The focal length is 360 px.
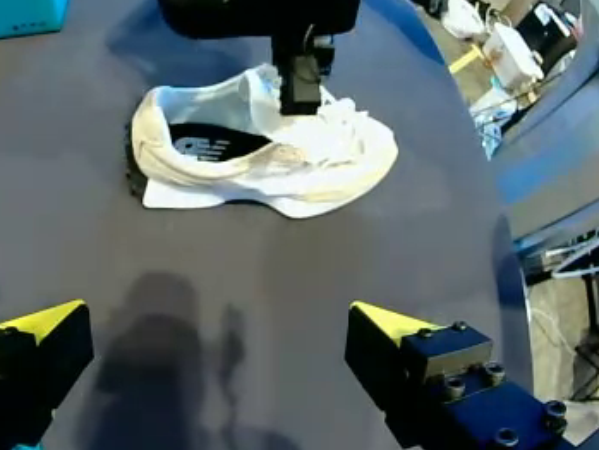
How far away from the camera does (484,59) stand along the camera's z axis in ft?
6.86

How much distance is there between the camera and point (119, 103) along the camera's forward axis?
35.9 cm

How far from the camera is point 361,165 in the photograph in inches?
14.50

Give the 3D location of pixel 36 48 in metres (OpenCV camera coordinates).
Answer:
(-0.334, -0.223, 0.338)

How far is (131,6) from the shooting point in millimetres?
405

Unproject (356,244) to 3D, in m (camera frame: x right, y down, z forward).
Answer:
(0.064, 0.023, 0.408)

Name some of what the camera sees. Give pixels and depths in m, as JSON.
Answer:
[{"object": "shoe", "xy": [260, 153], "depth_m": 0.287}]

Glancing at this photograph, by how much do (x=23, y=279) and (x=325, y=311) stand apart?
1.002 feet

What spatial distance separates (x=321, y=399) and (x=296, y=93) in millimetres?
297

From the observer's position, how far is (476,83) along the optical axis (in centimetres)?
194.1

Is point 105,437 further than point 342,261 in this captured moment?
No

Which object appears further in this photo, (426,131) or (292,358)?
(426,131)

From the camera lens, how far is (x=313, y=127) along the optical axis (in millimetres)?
318

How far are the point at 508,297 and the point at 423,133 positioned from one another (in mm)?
279

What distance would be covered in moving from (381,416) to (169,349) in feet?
0.79

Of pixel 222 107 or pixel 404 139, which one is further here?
pixel 404 139

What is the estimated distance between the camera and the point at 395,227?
434 mm

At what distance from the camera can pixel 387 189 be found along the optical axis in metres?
0.45
